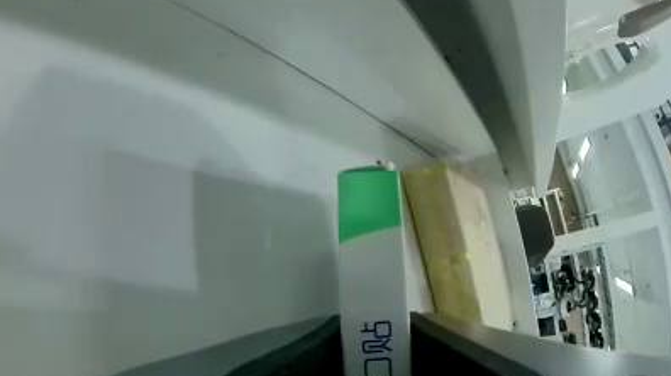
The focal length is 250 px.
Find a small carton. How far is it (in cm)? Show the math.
Pixel: (373, 292)
Edge pixels: (341, 320), (409, 317)
Span in the image = sqrt((409 - 341)**2 + (320 - 317)**2) = 68 px
True span ~ 2.3 cm
Distance from the camera = focal length * true span / span in the image = 250 * 2.3 / 68 = 8.5 cm
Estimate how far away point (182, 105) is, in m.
0.090
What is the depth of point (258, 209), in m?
0.112
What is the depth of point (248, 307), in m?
0.094
